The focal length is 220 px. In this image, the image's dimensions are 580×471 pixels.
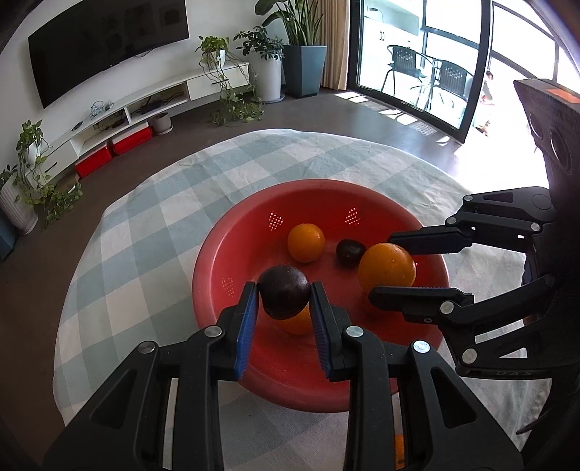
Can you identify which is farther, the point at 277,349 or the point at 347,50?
the point at 347,50

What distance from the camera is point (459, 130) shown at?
1.507 meters

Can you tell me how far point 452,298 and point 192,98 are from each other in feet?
6.661

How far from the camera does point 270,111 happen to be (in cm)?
177.5

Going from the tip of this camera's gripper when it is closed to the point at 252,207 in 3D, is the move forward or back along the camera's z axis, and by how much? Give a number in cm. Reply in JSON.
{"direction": "forward", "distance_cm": 8.8}

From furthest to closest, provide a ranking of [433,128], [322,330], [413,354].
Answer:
1. [433,128]
2. [322,330]
3. [413,354]

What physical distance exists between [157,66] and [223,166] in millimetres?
2017

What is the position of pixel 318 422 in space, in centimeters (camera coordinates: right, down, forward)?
(3.0, 16.1, 13.8)

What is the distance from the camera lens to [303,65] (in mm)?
1704

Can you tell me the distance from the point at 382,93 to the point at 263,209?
2.672 metres

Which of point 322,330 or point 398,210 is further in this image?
point 398,210

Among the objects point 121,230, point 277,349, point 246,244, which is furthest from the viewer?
point 121,230

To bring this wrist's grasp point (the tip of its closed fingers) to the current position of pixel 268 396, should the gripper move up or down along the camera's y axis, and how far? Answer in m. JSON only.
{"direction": "down", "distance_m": 0.065}

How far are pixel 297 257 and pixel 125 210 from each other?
0.300 m

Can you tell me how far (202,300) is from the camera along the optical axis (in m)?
0.153

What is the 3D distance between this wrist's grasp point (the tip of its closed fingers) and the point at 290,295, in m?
0.017

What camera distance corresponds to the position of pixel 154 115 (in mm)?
1578

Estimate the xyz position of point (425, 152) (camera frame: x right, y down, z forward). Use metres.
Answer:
(1.071, -0.610, 1.361)

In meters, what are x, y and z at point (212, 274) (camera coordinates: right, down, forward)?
(-0.057, 0.033, 0.173)

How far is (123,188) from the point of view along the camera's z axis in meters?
1.187

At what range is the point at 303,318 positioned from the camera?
169 mm

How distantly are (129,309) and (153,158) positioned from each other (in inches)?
61.11

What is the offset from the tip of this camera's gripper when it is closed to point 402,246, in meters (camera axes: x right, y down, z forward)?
(0.099, -0.024, 0.035)

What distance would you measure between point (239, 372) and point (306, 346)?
0.131 m

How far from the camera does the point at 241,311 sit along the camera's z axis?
90 millimetres

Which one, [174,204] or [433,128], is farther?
[433,128]

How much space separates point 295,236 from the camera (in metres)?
0.224
